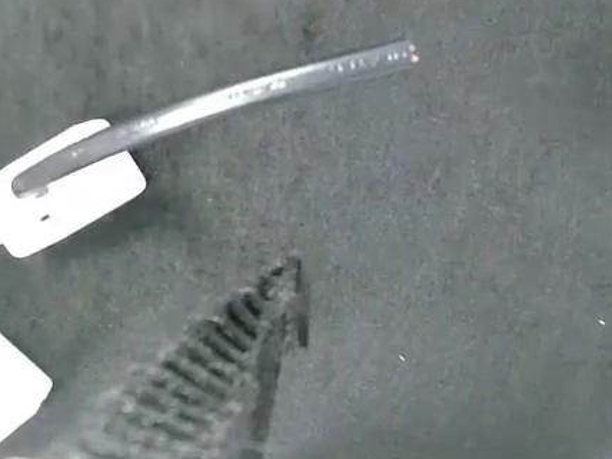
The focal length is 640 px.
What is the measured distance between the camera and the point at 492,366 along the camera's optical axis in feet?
0.814

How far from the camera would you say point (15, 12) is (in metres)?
0.235

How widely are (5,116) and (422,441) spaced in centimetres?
19.8

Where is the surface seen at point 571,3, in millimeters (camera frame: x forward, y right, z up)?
(218, 94, 80)

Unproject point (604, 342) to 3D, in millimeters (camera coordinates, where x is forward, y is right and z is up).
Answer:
(242, 115, -44)

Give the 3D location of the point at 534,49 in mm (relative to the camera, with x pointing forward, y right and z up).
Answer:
(223, 82, 65)

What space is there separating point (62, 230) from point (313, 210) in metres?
0.089

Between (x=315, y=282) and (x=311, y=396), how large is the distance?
0.046 metres

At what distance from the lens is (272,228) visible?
0.799 feet

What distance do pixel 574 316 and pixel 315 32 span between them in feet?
0.475

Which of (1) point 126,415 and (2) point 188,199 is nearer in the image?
(1) point 126,415

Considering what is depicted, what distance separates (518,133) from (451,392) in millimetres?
104

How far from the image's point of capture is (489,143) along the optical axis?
0.231 meters

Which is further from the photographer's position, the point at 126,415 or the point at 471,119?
the point at 471,119

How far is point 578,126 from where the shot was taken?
0.227 m

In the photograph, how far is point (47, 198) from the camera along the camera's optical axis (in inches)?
9.34

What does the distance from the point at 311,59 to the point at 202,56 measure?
0.126ft

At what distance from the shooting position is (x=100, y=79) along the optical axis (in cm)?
23.7

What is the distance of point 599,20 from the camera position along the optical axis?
0.219 metres

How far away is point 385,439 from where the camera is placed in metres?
0.257
